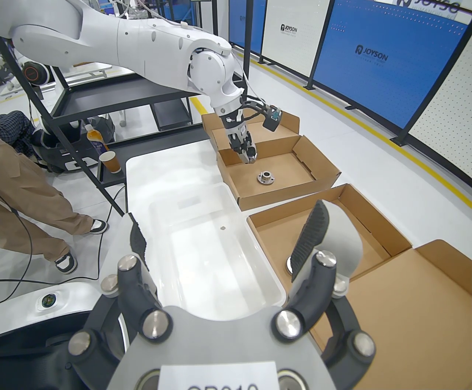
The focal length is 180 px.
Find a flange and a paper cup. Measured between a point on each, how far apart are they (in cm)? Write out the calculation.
Flange: pixel (266, 178), depth ≈ 56.2 cm
Paper cup: pixel (110, 162), depth ≈ 87.0 cm
Gap across the image ≈ 70.7 cm
Depth gap = 87.0 − 56.2 = 30.8 cm
Straight-line distance = √(gap across the image² + depth gap²) = √(70.7² + 30.8²) = 77.1 cm
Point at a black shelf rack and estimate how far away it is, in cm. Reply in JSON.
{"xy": [110, 96], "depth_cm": 74.2}
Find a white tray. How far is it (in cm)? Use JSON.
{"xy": [176, 254], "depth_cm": 42.1}
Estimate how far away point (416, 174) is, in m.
1.403
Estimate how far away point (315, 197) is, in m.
0.502
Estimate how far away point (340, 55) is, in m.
1.949
